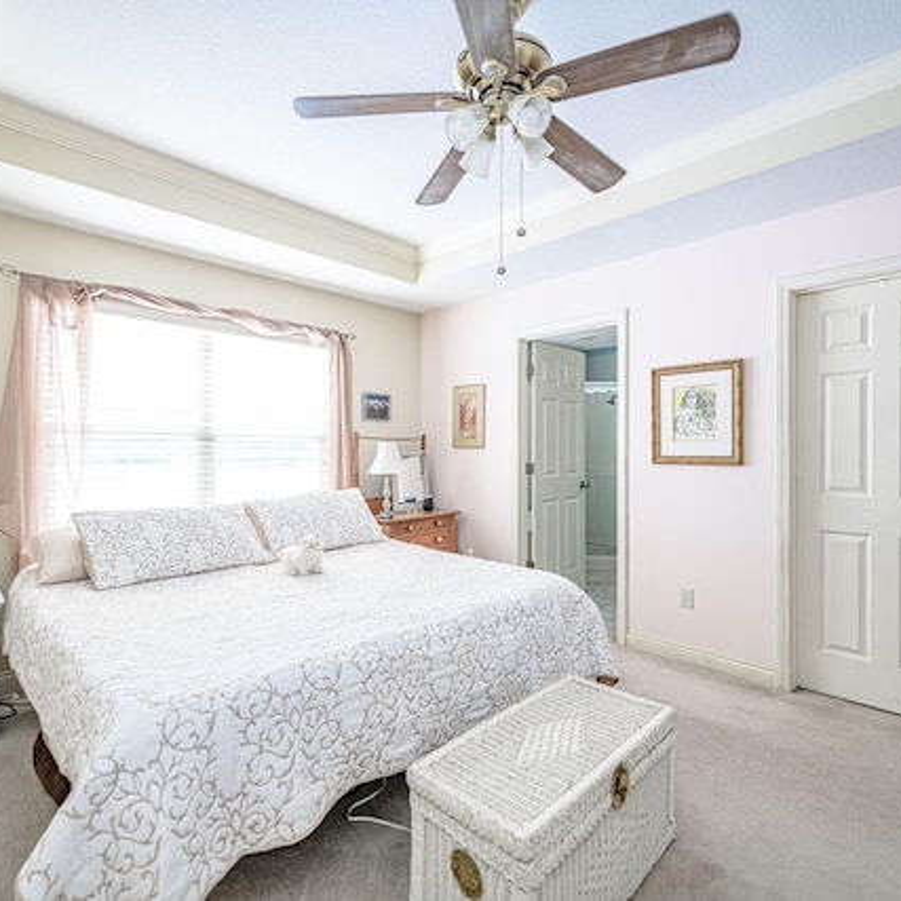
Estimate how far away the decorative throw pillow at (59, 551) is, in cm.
252.9
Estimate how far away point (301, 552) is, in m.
2.658
